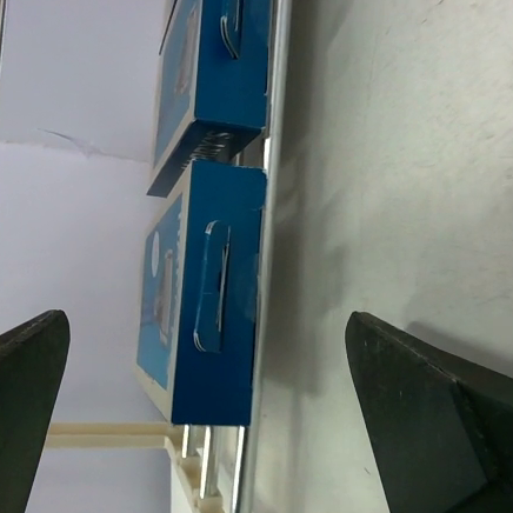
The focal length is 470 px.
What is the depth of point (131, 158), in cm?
73.2
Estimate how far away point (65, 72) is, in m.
0.59
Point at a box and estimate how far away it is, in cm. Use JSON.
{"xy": [195, 339], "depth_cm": 18.2}
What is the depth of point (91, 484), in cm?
52.3
